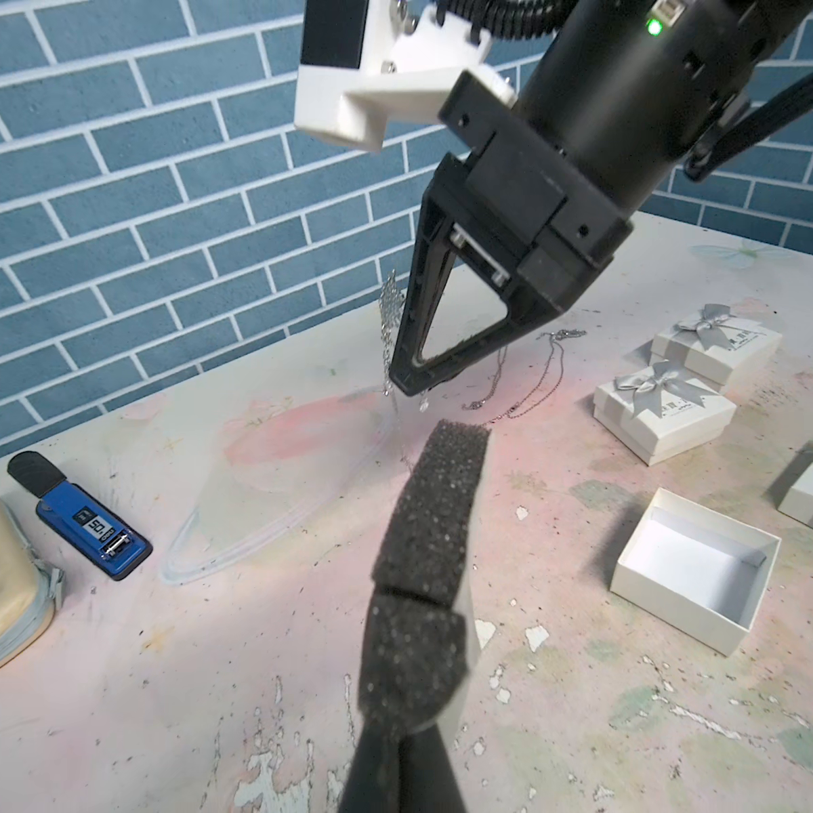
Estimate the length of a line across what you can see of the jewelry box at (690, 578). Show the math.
Physical span ≈ 7.9 cm
Edge pixels: (671, 625), (718, 513)
Apparent span = sqrt((718 - 671)^2 + (625 - 513)^2) = 121 px
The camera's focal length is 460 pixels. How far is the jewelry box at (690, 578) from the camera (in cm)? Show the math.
Distance = focal length * physical span / apparent span = 460 * 7.9 / 121 = 30.0 cm
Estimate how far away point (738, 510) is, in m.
0.326
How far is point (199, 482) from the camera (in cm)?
42.0
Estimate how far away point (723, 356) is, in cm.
39.4
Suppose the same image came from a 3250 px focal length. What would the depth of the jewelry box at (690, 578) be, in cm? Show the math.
Distance = focal length * physical span / apparent span = 3250 * 7.9 / 121 = 212.2 cm
